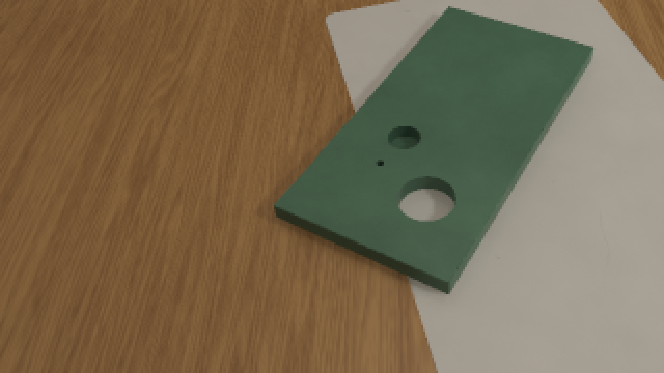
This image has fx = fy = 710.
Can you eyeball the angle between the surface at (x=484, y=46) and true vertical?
Around 90 deg.
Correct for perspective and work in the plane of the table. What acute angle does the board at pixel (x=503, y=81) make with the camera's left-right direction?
Around 56 deg.
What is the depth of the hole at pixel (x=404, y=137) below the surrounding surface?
Around 0.4 inches.
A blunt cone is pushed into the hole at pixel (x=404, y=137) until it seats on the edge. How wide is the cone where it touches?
Around 0.8 inches.
